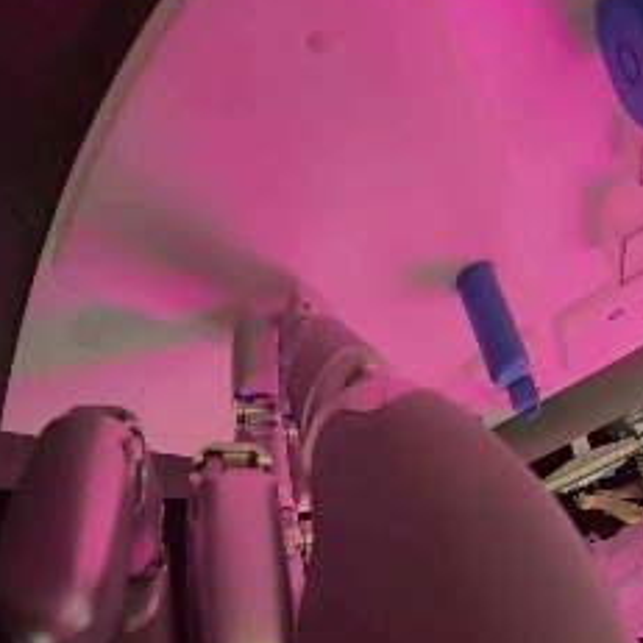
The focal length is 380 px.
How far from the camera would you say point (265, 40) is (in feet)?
0.276

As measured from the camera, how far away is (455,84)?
9.9cm

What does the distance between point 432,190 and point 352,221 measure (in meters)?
0.029

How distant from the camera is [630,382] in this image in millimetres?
386

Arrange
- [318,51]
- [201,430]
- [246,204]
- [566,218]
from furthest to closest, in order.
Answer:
1. [201,430]
2. [566,218]
3. [246,204]
4. [318,51]

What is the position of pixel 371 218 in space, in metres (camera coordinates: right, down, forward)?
(0.017, -0.029, 0.130)

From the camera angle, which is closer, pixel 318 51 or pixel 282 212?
pixel 318 51

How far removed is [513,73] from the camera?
0.098 metres

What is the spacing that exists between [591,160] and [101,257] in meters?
0.177

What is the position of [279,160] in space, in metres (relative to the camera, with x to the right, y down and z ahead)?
(-0.012, -0.037, 0.108)

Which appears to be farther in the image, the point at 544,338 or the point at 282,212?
the point at 544,338

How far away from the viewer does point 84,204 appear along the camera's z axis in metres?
0.101

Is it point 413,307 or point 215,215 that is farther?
point 413,307

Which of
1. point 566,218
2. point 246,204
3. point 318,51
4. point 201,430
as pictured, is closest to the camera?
point 318,51

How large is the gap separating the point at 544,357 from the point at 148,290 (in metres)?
0.256

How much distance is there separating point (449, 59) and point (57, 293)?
0.139 m

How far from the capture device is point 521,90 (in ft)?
0.334

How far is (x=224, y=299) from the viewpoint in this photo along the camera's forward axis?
14.2cm

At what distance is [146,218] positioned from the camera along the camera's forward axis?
0.110 meters

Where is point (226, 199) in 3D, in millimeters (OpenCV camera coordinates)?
(-28, -30, 113)

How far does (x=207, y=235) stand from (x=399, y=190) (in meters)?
0.063

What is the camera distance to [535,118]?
109 mm

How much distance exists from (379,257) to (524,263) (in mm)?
76
